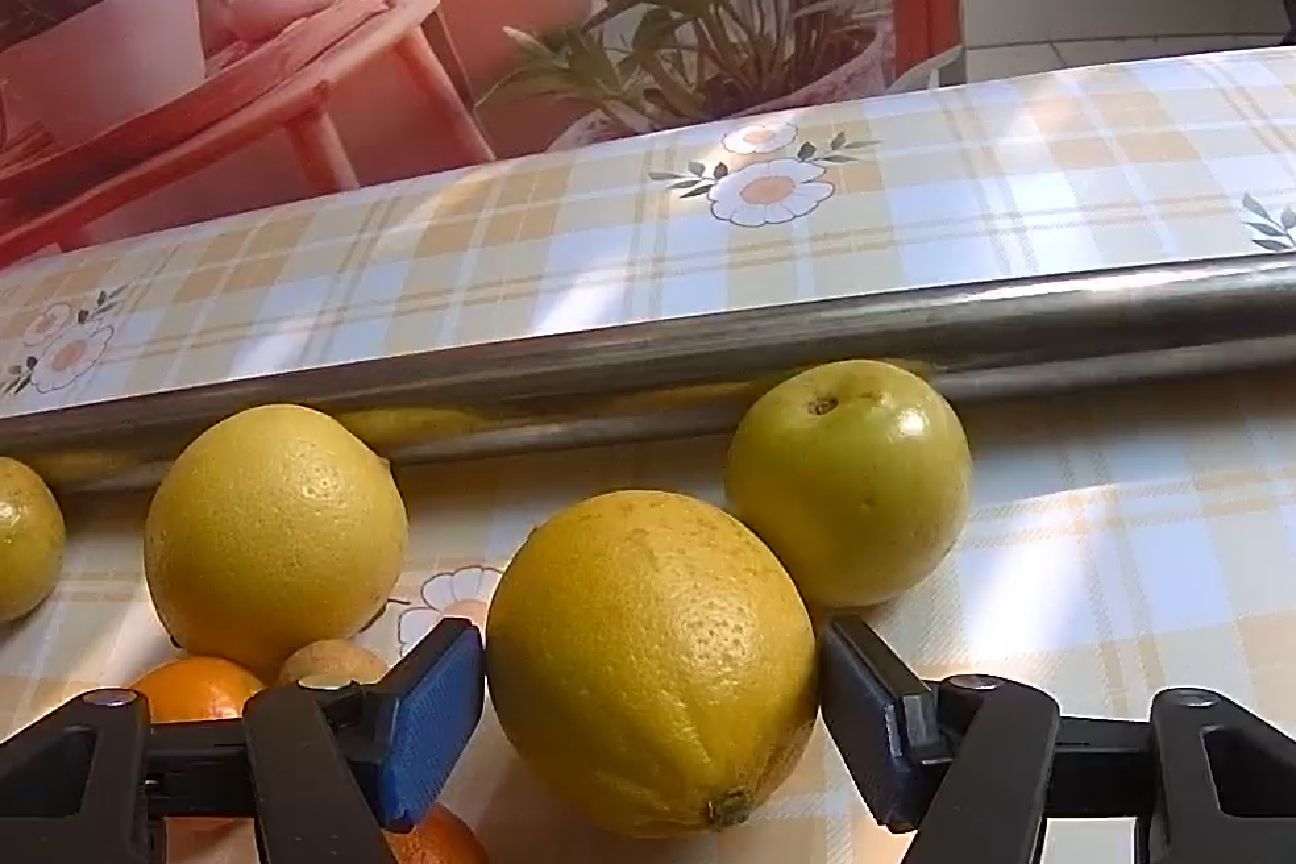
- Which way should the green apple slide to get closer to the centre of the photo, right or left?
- left
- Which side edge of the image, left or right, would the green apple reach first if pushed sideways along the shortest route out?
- right
